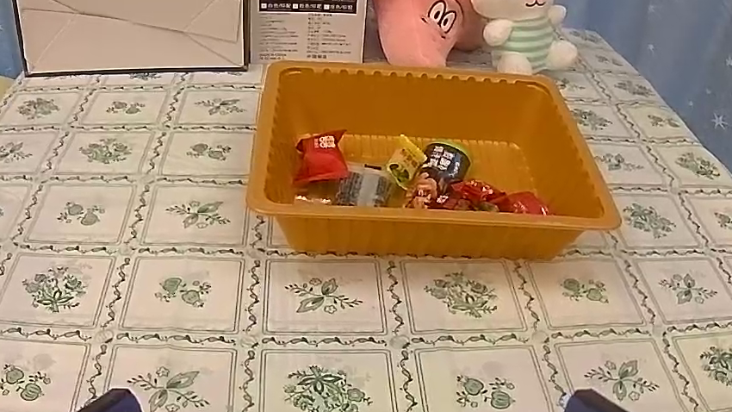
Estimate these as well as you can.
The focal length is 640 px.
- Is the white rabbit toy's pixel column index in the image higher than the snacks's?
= yes
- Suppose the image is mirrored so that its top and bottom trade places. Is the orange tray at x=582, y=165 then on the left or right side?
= right
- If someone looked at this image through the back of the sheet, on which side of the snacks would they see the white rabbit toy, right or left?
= left
